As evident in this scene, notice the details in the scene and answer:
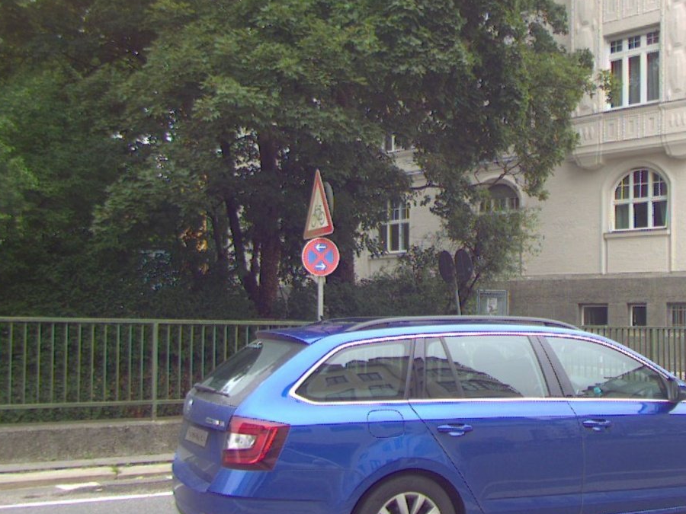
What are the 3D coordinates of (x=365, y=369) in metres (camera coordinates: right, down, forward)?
(0.13, 0.61, 4.21)

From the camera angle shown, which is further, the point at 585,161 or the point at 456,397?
the point at 585,161

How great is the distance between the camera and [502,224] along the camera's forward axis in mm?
15170

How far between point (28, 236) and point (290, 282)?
5.58 m

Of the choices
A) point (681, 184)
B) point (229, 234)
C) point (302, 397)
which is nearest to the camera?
point (302, 397)

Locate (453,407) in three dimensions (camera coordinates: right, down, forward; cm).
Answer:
(63, 82, 417)

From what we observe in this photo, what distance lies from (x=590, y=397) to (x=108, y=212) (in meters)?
9.19

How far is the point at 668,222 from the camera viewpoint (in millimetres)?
21790

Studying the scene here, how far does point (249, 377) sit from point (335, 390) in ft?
1.50

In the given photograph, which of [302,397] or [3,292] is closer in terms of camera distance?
[302,397]

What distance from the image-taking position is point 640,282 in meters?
22.2

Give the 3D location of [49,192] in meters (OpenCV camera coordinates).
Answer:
(-5.38, -1.13, 14.32)

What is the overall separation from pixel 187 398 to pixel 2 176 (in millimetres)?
8838

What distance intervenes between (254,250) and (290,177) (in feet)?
5.51

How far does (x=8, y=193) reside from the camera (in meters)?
11.5

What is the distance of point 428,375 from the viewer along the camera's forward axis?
171 inches

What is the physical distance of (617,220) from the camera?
2355 centimetres

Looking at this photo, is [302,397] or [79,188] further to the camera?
[79,188]

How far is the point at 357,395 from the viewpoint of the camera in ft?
13.2

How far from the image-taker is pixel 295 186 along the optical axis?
47.9ft

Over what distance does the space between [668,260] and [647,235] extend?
3.20 ft

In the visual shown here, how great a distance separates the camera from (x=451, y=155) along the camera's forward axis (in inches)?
493

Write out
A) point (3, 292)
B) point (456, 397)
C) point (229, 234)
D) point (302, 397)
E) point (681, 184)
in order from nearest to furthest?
point (302, 397) < point (456, 397) < point (3, 292) < point (229, 234) < point (681, 184)
